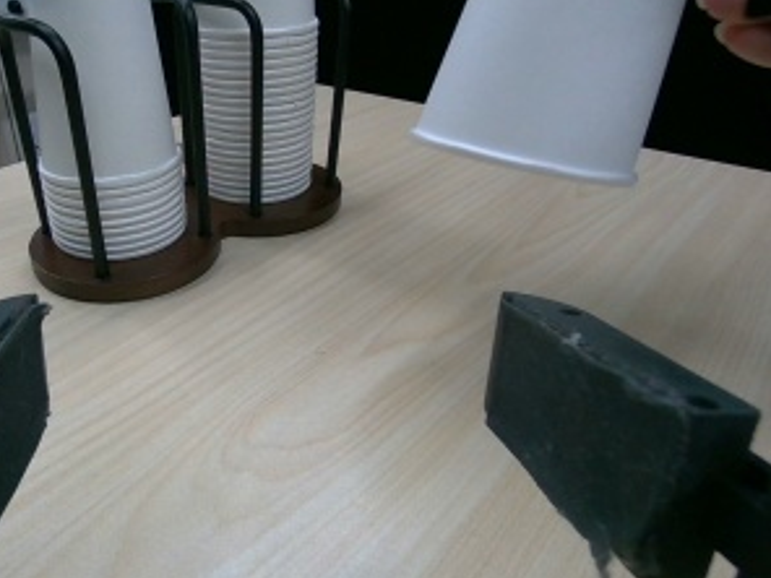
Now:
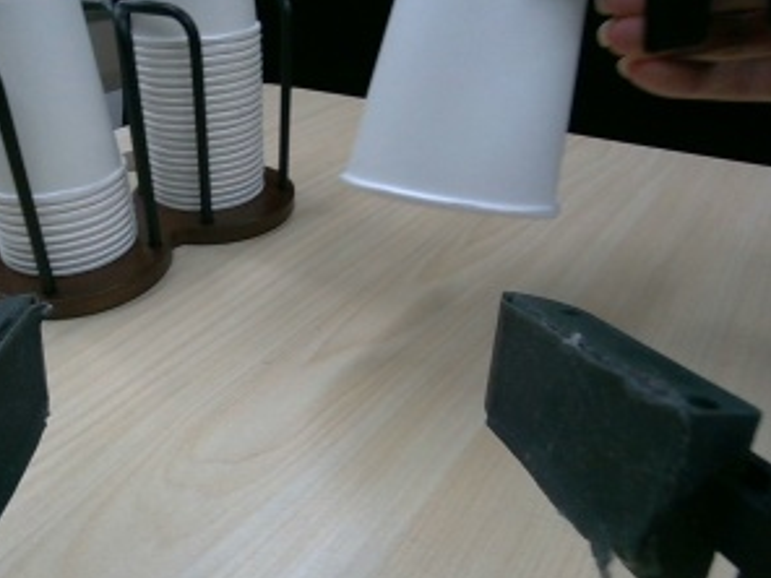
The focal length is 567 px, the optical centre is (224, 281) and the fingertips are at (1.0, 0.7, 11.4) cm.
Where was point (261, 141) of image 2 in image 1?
[311, 138]
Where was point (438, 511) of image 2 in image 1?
[497, 507]
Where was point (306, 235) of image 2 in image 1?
[353, 232]
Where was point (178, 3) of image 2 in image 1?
out of view
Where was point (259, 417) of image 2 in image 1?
[313, 406]
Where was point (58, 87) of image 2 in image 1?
[124, 72]
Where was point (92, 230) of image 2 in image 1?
[146, 216]
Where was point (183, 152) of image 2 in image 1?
[236, 144]
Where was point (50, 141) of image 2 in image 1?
[113, 126]
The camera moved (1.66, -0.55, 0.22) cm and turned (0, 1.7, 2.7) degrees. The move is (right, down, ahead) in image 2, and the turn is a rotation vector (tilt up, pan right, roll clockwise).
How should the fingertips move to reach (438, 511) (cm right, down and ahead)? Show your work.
In image 1: (497, 507)
Lens distortion: small
Corrected for the turn = (497, 507) rotated by (0, -1.7, -2.7) degrees = (487, 491)
Parallax in x = 487 - 438 = 49 px
Pixels from centre = 487 - 224 = 263 px
Depth = (focal length * move right - pixels from centre * move ahead) / parallax = (567 * 1.66 - 263 * 0.22) / 49 = (941.22 - 57.86) / 49 = 883.36 / 49 = 18.0 cm
Right of the camera = (x - centre x) * depth / focal length = (438 - 224) * 18.0 / 567 = 6.8 cm
Down from the camera = (y - centre y) * depth / focal length = (511 - 281) * 18.0 / 567 = 7.3 cm
Offset = (right, down, depth) - fingertips = (6.8, 7.3, 18.0) - (1.0, 0.7, 11.4) = (5.8, 6.6, 6.6) cm
Is that point where the fingertips would close? no
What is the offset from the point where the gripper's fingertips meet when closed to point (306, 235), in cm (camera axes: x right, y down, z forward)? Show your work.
In image 1: (353, 232)
Lens distortion: small
Corrected for the turn = (353, 232) rotated by (0, -1.7, -2.7) degrees = (333, 227)
Parallax in x = 333 - 306 = 27 px
Pixels from centre = 333 - 224 = 109 px
Depth = (focal length * move right - pixels from centre * move ahead) / parallax = (567 * 1.66 - 109 * 0.22) / 27 = (941.22 - 23.98) / 27 = 917.24 / 27 = 34.0 cm
Right of the camera = (x - centre x) * depth / focal length = (306 - 224) * 34.0 / 567 = 4.9 cm
Down from the camera = (y - centre y) * depth / focal length = (235 - 281) * 34.0 / 567 = -2.8 cm
Offset = (right, down, depth) - fingertips = (4.9, -2.8, 34.0) - (1.0, 0.7, 11.4) = (3.9, -3.5, 22.6) cm
Is that point where the fingertips would close? no
